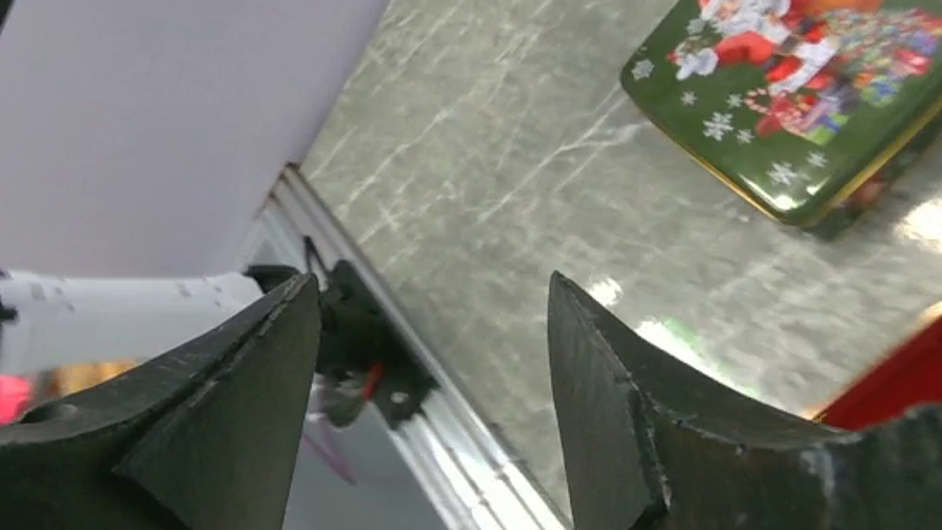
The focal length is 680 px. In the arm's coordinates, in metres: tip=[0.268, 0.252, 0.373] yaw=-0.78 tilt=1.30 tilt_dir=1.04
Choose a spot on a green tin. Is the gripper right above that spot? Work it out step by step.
Green tin: pixel (822, 52)
Going straight down, the gripper lands at: (854, 381)
Gap right in the picture ≈ 0.027 m, ignoring height (the point only appears left of the landing spot because of the viewpoint)
Gap up in the picture ≈ 0.182 m
Picture right, in the arm's axes = (cos(yaw), sin(yaw)) = (cos(-0.78), sin(-0.78)) = (0.711, -0.703)
Picture up, in the arm's axes = (-sin(yaw), cos(yaw)) = (0.703, 0.711)
Move = gap right · picture right + gap up · picture up = 0.027 · (0.711, -0.703) + 0.182 · (0.703, 0.711) = (0.147, 0.110) m
Target = tip + move = (0.268, 0.252) + (0.147, 0.110) = (0.415, 0.362) m
Distance to move = √(0.147² + 0.110²) = 0.184 m
Lined up (within 0.02 m)? 0.184 ≥ 0.02, so no
